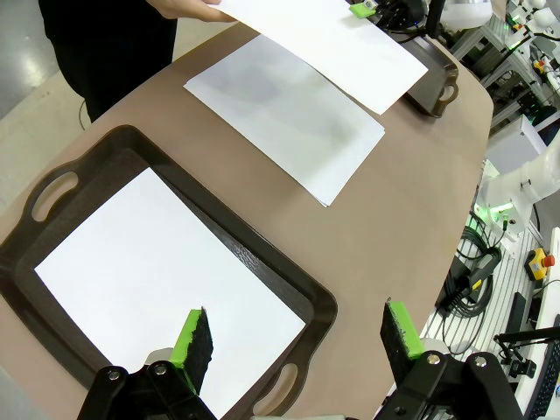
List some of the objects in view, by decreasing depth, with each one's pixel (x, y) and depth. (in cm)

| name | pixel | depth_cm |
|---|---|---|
| dark brown serving tray | [437, 87] | 66.9 |
| dark brown serving tray | [124, 152] | 39.6 |

